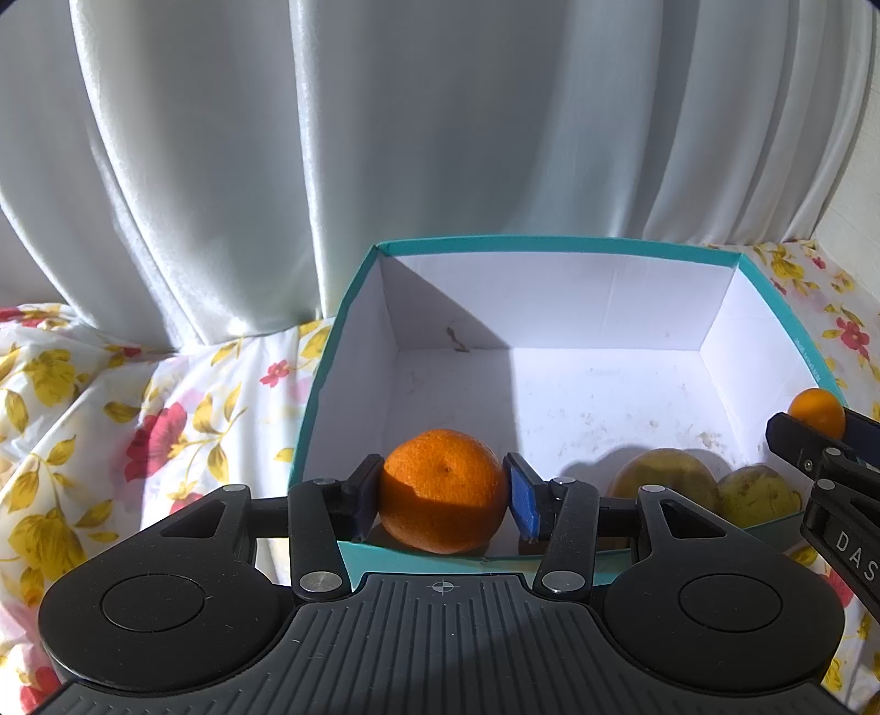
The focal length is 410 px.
Of the pair the large orange seen at (443, 487) and the teal box seen at (352, 308), the one farther out is the teal box.
Edge to edge, the large orange seen at (443, 487) spans 4.0 cm.
